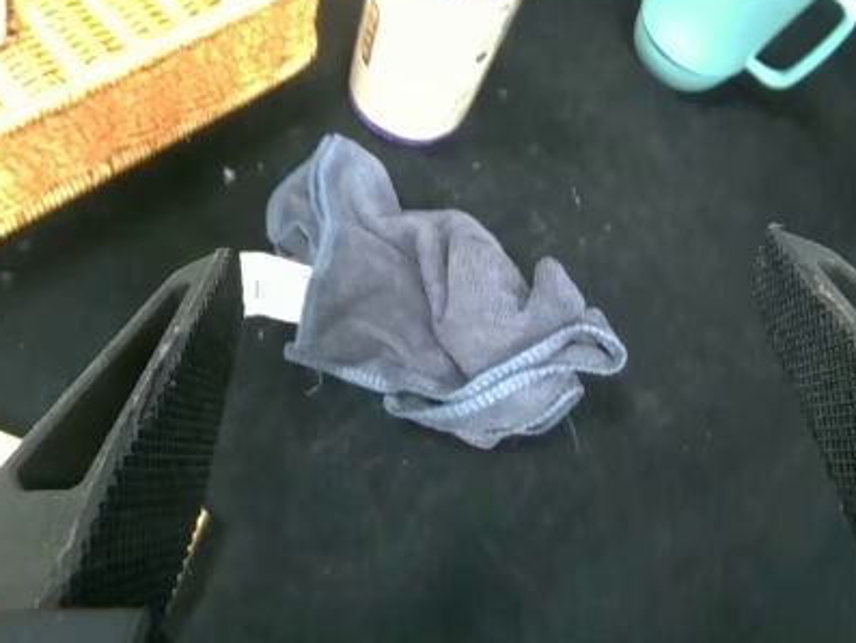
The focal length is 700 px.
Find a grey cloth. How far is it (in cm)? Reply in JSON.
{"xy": [428, 324], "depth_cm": 28.2}
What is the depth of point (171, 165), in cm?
32.3
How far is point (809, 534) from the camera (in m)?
0.33
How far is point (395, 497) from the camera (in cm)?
28.8
